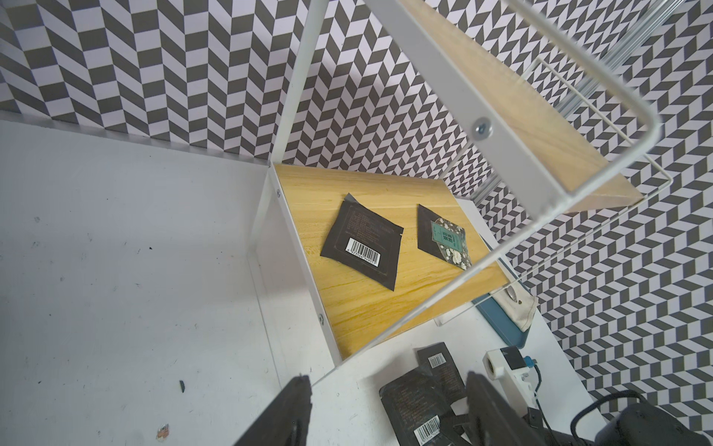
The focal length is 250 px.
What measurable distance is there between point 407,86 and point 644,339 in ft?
2.547

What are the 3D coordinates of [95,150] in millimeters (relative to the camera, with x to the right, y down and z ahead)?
(-384, -111, 346)

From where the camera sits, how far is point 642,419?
0.752 feet

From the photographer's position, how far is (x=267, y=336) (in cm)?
32.8

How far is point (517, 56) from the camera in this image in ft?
1.761

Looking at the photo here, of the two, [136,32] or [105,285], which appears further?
[136,32]

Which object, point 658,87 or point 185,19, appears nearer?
point 185,19

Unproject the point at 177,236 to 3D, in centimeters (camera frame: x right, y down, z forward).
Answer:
(-26.9, 0.2, 34.4)

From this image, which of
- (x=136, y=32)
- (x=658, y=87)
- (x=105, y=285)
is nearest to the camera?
(x=105, y=285)

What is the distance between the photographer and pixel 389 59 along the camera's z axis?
1.487 ft

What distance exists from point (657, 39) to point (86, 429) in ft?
3.700

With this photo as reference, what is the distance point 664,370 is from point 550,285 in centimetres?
27.2

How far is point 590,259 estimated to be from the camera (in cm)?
67.6

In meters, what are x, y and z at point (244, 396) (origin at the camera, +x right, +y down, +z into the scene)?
(-0.146, 0.171, 0.284)

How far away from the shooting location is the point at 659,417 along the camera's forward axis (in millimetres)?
230

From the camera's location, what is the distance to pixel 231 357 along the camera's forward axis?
11.72 inches

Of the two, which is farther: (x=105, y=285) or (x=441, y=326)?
(x=441, y=326)

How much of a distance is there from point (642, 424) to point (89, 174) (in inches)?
26.44

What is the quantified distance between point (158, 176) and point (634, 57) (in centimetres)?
102.7

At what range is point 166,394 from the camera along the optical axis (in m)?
0.255

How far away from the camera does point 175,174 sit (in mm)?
384

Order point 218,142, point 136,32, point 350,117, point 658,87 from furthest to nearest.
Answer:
point 658,87 > point 350,117 > point 218,142 > point 136,32

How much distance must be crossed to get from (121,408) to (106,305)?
0.336 feet
